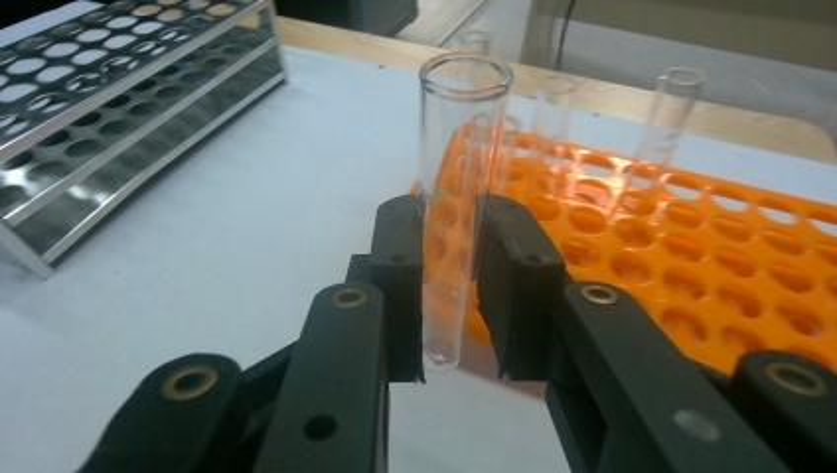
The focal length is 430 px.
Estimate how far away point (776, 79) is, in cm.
179.7
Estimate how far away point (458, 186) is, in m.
0.08
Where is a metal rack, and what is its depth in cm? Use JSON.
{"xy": [123, 83], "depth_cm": 24.8}
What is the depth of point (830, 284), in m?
0.19
